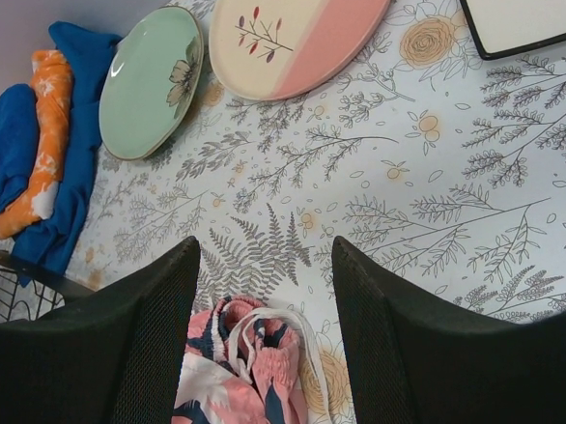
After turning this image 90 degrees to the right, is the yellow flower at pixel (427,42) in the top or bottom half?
Bottom.
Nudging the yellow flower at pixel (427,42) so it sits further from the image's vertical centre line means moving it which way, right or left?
Right.
